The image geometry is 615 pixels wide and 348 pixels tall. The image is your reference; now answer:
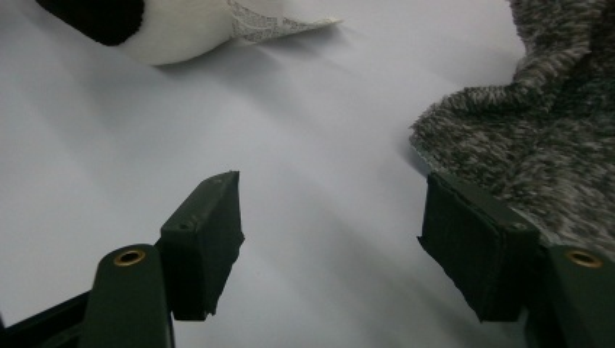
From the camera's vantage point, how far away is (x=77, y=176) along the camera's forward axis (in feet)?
0.581

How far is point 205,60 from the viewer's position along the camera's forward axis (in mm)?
214

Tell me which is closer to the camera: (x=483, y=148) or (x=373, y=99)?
(x=483, y=148)

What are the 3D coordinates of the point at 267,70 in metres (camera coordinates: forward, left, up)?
(0.204, 0.025, 0.067)

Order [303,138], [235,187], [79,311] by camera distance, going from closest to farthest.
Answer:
[79,311]
[235,187]
[303,138]

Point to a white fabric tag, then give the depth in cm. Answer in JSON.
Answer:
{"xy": [280, 25], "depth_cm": 21.5}

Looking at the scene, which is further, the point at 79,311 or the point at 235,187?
the point at 235,187

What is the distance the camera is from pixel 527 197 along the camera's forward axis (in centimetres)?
10.0

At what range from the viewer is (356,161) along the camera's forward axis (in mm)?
163

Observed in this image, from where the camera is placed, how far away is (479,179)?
5.53 inches

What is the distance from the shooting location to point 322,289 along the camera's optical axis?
0.437 feet

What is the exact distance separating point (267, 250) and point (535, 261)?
10.4 centimetres

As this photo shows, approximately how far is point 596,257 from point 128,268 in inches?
3.66

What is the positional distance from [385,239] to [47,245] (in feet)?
0.547

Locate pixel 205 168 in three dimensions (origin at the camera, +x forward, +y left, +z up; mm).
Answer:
(170, 55, 3)

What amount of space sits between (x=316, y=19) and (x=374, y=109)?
3.66 inches

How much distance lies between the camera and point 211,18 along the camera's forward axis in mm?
195

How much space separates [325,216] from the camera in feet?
0.490
